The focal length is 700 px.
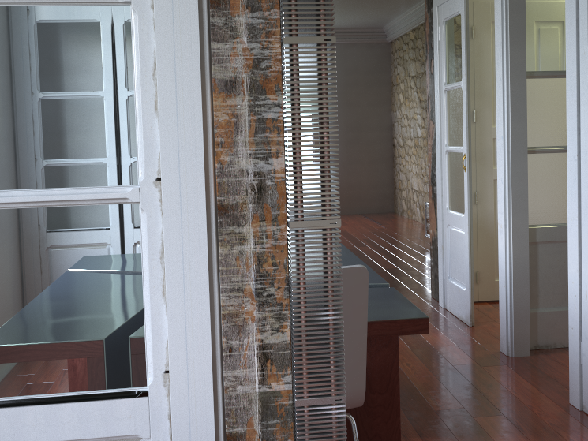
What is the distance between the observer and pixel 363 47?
1116 centimetres

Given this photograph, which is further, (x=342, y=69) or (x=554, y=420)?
(x=342, y=69)

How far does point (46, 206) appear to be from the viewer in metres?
1.52

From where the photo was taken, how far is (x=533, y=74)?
390cm

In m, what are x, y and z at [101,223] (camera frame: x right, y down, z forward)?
(-0.42, 0.01, 1.54)

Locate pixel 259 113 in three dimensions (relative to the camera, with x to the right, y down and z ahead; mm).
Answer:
(-75, -232, 1511)

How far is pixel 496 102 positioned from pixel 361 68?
7.50 m

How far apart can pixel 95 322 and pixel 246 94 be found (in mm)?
601

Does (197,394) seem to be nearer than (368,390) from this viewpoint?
Yes

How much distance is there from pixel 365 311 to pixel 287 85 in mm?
746

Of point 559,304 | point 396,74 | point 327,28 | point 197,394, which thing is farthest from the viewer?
point 396,74

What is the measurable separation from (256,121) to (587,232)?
2.07 meters

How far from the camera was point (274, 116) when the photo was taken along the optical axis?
59.7 inches

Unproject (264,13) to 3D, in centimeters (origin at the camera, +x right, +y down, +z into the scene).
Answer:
(-6, -45, 149)

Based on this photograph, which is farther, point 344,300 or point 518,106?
point 518,106

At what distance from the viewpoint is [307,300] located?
155 cm

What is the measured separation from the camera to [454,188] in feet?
15.8

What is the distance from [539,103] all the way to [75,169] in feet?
10.2

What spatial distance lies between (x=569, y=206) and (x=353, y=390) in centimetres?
164

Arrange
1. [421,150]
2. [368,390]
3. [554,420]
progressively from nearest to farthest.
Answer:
[368,390]
[554,420]
[421,150]

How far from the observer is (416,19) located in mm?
9398

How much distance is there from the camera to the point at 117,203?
1.54 metres

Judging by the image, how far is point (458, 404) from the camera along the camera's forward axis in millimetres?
3335
